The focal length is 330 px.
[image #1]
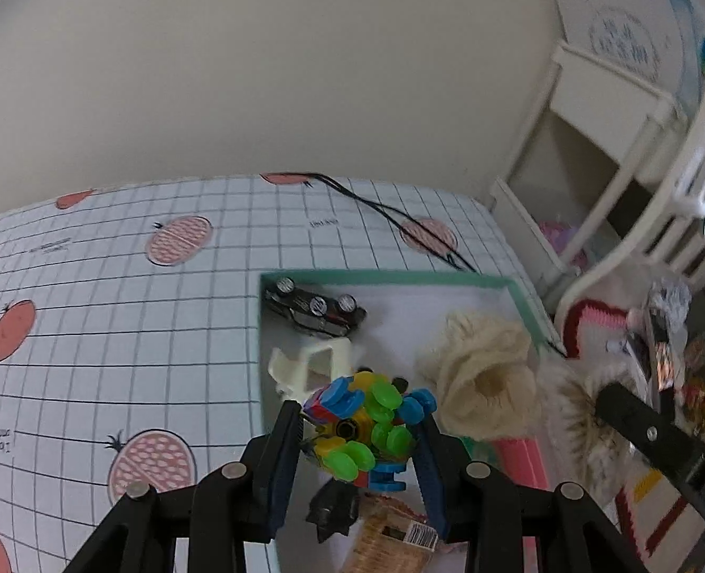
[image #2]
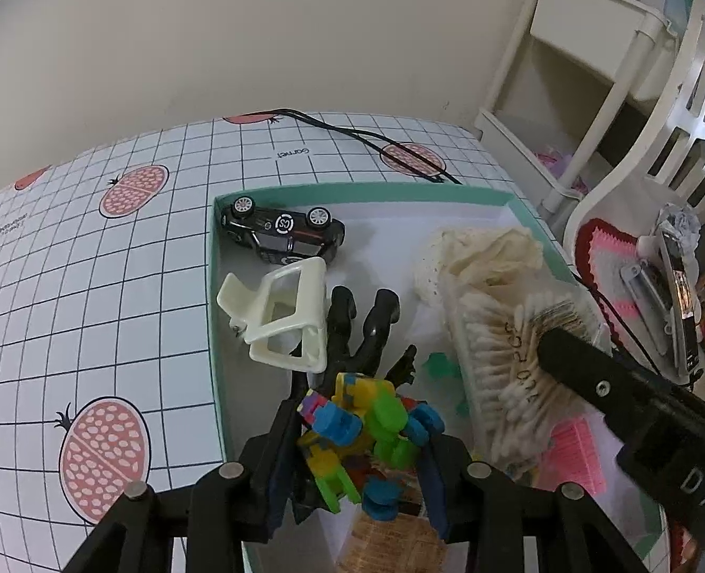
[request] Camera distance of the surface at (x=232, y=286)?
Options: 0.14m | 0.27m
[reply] 0.14m
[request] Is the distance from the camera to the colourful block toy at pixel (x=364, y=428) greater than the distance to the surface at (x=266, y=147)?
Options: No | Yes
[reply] No
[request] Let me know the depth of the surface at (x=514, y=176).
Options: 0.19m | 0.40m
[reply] 0.40m
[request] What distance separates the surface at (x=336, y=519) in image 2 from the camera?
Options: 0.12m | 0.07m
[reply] 0.12m
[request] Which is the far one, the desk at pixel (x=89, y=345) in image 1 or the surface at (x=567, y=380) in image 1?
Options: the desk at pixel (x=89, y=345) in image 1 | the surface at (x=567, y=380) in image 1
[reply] the desk at pixel (x=89, y=345) in image 1
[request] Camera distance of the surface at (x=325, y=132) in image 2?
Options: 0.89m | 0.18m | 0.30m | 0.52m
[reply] 0.30m
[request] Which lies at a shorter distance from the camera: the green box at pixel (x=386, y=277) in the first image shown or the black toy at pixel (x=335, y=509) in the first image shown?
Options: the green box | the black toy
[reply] the black toy
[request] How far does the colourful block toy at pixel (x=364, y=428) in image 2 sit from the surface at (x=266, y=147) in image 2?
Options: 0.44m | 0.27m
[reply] 0.27m
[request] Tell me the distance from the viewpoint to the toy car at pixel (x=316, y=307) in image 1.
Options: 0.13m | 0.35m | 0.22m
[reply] 0.22m
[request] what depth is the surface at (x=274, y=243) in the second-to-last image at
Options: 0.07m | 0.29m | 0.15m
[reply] 0.29m
